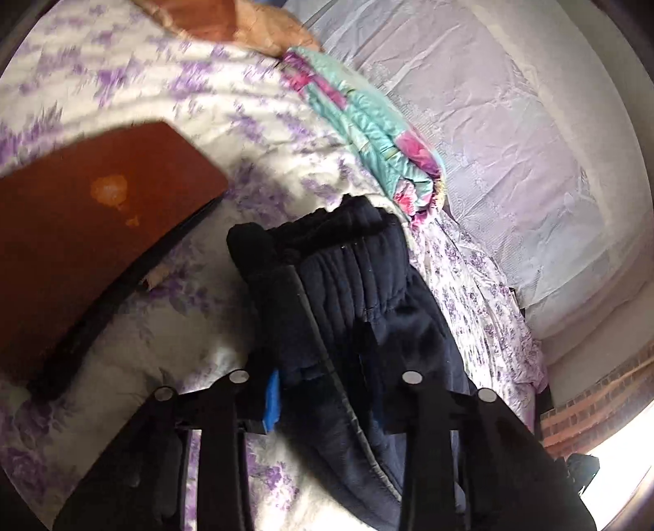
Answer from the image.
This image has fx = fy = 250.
1. What is the depth value of the spot at <340, 66>, in millimeters? Number only.
405
2. Taking the spot at <155, 199> as the reference, how far behind it is the spot at <429, 181> in depth, in millimeters? Number only.
310
3. Depth estimate for the spot at <216, 335>, please. (Unit: millimeters) Number only.
97
4. For the log: distance between the spot at <429, 181> and the spot at <506, 261>, in millimeters? Number only.
574
